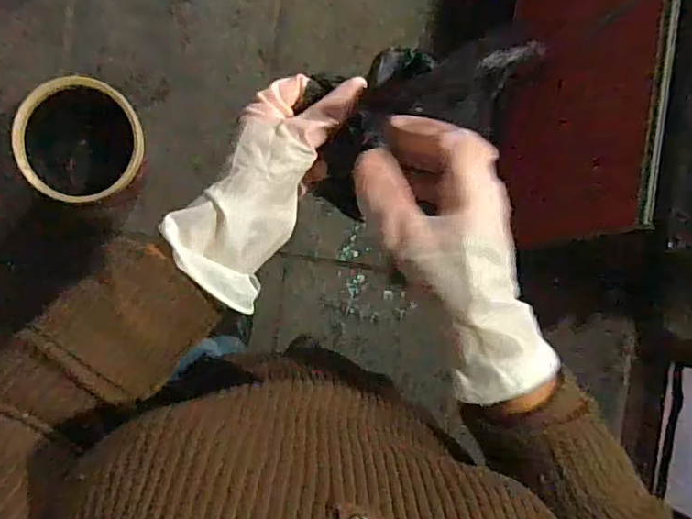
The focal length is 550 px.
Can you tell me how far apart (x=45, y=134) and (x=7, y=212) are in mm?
335

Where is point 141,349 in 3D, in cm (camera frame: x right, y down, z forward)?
(-13.9, 6.1, 36.3)

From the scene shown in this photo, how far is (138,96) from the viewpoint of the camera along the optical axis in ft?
4.60

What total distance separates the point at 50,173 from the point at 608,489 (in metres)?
1.30

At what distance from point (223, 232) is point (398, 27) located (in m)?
1.27

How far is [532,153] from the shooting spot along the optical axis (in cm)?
155.9

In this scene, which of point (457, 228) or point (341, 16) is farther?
point (341, 16)

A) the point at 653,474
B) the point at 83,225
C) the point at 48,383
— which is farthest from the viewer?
the point at 653,474

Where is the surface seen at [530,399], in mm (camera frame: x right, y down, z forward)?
(120, 92, 368)

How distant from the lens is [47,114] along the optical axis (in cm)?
123.3

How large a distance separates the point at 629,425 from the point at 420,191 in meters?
1.52

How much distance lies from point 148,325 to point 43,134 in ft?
3.55

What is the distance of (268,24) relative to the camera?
4.722 ft

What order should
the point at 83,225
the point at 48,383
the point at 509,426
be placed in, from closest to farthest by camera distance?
the point at 48,383
the point at 509,426
the point at 83,225

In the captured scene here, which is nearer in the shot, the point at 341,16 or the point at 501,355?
the point at 501,355

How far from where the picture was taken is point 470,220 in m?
0.35

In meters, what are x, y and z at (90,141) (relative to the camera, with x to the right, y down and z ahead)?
(-0.637, -0.292, 1.360)

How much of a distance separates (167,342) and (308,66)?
121.3 centimetres

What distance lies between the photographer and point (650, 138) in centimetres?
91.6

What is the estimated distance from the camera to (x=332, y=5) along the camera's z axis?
149.2 centimetres

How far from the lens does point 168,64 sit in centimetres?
147.6

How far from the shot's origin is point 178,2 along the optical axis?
1.46 meters

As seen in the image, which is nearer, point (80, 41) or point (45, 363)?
point (45, 363)
